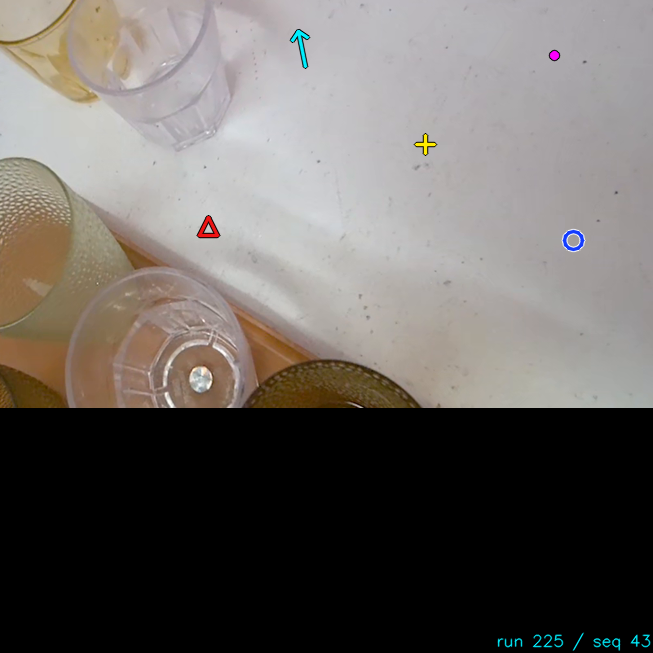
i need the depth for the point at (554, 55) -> 358 millimetres
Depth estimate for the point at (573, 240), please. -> 325 millimetres
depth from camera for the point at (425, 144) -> 346 millimetres
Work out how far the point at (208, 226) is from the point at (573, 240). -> 187 millimetres
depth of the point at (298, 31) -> 375 millimetres
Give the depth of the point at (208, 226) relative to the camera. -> 338 millimetres
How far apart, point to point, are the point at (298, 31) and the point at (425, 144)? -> 106 millimetres
